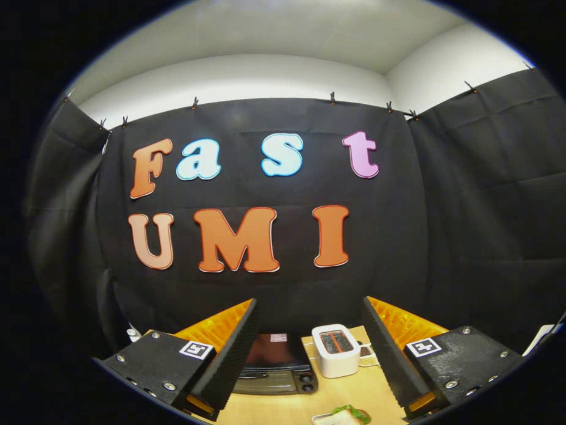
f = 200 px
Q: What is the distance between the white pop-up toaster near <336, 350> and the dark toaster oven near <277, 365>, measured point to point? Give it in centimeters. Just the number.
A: 18.6
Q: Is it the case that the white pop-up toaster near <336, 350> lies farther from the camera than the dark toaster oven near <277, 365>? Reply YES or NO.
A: YES.
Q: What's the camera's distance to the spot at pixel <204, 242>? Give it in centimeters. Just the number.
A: 79.0
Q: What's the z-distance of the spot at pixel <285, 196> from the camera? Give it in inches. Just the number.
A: 32.9
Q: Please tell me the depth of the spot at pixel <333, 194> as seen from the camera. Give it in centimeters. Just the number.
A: 85.0
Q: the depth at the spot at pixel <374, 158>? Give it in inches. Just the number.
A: 35.4
